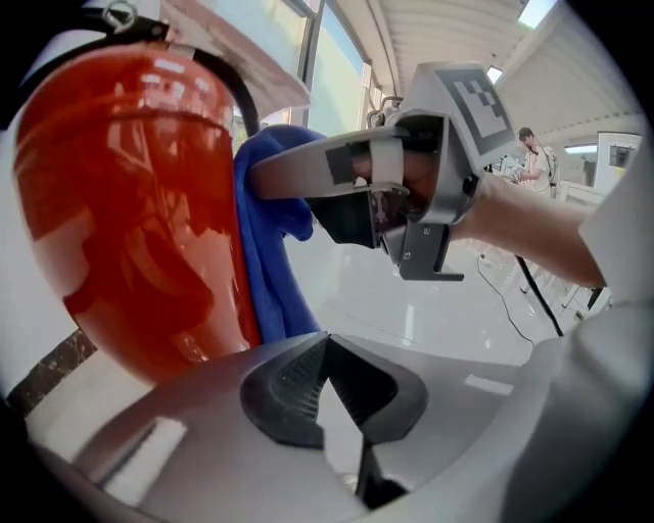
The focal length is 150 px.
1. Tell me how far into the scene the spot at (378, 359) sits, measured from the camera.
Approximately 5.5 centimetres
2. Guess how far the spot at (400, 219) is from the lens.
Approximately 11.6 centimetres
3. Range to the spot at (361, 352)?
Approximately 6.1 centimetres
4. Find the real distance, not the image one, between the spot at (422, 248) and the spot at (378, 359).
Approximately 9.4 centimetres
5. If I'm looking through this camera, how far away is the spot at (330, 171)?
Approximately 9.6 centimetres
